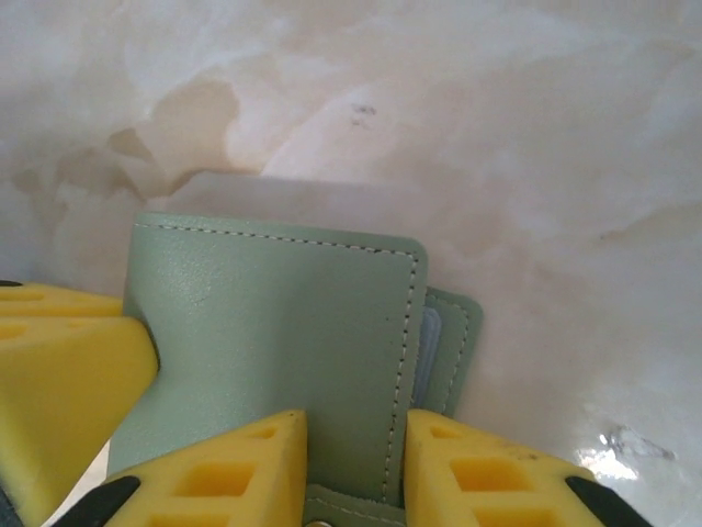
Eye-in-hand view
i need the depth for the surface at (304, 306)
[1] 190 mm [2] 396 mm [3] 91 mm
[3]
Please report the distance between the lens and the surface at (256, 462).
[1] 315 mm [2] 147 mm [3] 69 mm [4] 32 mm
[3]
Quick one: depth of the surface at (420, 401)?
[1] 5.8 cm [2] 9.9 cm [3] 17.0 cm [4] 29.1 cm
[2]
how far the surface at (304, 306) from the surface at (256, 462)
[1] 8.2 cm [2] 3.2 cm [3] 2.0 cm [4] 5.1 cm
[2]
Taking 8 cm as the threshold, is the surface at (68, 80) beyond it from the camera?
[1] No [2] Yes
[2]
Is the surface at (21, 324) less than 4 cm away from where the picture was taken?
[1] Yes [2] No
[2]
